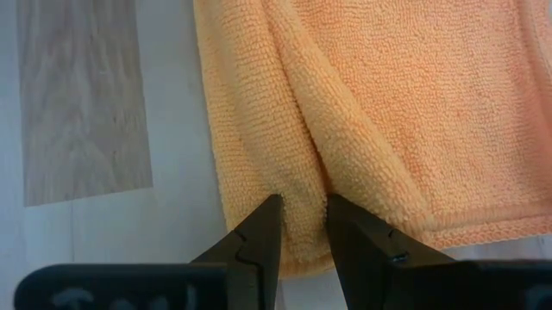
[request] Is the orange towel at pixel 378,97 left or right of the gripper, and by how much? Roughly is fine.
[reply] Approximately 3 centimetres right.
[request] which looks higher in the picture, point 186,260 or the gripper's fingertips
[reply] The gripper's fingertips are higher in the picture.
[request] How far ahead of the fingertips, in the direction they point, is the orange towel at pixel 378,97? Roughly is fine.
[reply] 3 centimetres forward.
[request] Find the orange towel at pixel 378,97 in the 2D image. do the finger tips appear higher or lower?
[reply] In the 2D image, the finger tips appear lower than the orange towel at pixel 378,97.
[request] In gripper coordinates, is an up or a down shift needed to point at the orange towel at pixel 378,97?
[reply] You'd move up.
